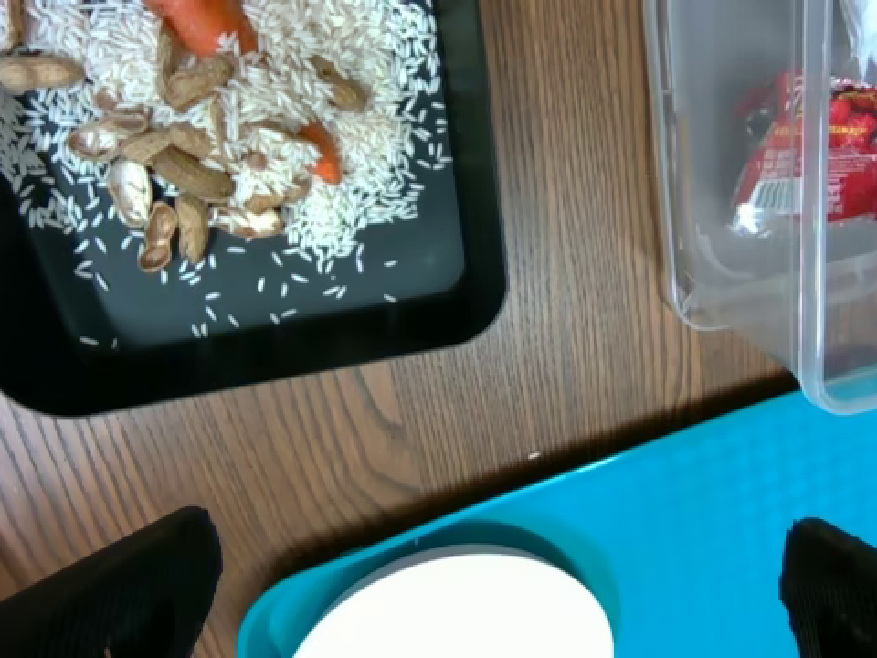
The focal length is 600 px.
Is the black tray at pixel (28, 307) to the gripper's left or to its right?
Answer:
Left.
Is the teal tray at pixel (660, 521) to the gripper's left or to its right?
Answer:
Right.
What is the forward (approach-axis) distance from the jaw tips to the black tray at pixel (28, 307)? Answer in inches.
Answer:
5.3 in.
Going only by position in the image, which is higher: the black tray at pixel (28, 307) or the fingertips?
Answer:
The black tray at pixel (28, 307).
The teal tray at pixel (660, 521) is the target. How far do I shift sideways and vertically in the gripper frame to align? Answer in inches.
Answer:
Right: 3.6 in, down: 7.1 in.
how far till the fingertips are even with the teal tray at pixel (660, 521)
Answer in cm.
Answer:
19.3 cm.
